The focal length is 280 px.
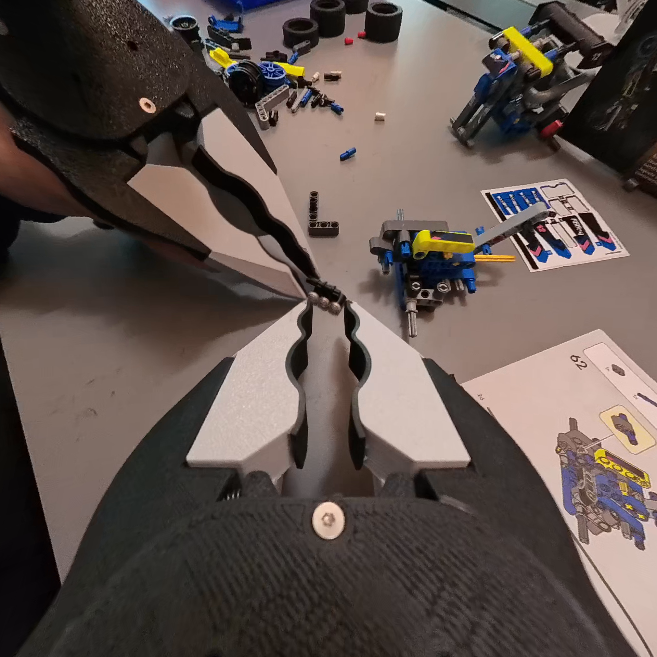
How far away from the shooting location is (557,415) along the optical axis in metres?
0.153

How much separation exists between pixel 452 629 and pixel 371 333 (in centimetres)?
7.8

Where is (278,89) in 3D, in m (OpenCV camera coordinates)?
(-0.051, -0.243, 0.280)

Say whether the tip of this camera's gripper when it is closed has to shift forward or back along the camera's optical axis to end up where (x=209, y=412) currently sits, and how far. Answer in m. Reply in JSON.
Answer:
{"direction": "back", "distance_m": 0.078}

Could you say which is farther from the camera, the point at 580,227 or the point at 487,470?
the point at 580,227

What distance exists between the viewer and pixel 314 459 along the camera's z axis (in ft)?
0.477

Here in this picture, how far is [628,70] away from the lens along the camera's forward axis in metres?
0.202

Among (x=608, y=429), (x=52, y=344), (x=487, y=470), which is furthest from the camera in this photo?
(x=52, y=344)

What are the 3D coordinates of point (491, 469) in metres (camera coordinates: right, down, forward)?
(0.036, 0.032, 0.062)

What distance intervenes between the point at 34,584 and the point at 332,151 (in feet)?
1.094

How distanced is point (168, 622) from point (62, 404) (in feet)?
0.569

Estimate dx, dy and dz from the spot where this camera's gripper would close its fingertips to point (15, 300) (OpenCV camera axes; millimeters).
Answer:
(-209, -4, 32)

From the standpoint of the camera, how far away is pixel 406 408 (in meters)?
0.076

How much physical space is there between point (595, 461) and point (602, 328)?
87mm

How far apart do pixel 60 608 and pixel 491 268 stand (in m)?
0.237

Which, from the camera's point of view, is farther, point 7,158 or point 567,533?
point 7,158

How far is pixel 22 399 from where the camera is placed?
157 millimetres

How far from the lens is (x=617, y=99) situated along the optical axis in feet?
0.700

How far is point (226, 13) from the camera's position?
371mm

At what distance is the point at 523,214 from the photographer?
0.546ft

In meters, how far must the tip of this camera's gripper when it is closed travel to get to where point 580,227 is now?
0.213

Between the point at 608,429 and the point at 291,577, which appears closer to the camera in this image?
the point at 291,577

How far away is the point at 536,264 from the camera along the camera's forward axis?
0.652ft

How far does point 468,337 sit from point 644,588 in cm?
12.8

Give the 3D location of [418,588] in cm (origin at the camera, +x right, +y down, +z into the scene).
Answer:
(1.4, 4.0, 4.2)

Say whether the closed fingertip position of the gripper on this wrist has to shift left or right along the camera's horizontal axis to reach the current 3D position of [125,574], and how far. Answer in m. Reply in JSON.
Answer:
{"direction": "left", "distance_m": 0.032}

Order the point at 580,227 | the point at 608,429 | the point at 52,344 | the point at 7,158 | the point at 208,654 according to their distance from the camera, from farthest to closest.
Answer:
the point at 580,227
the point at 52,344
the point at 608,429
the point at 7,158
the point at 208,654
